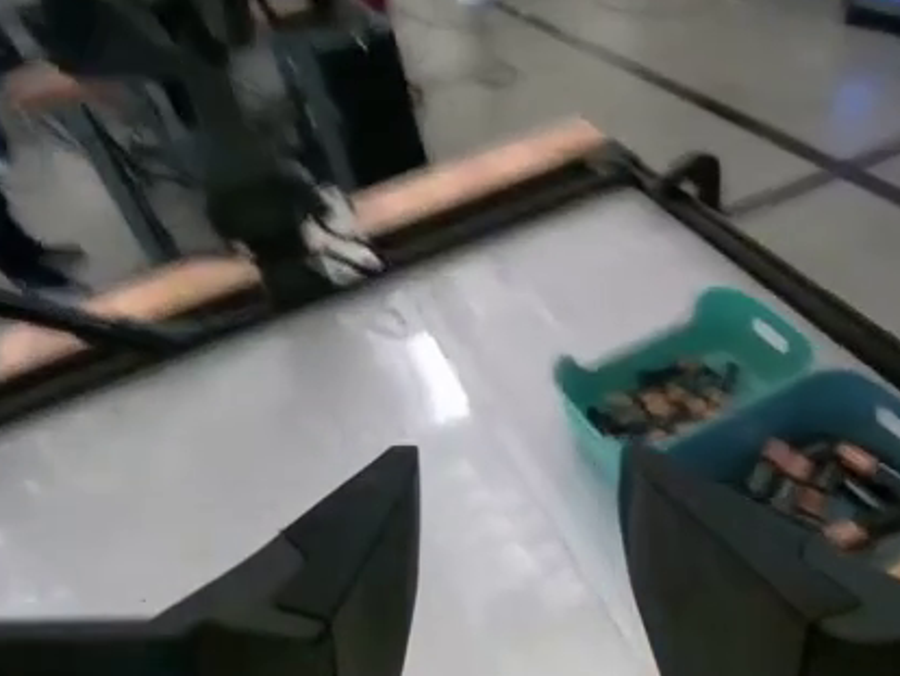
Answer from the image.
Q1. Relative to the TCP, is the teal bin at pixel [833, 407] off to the right? True or false?
A1. true

Q2. How far forward of the tool tip is the teal bin at pixel [833, 407], along the tool axis? Answer in mm.
A2. around 301 mm

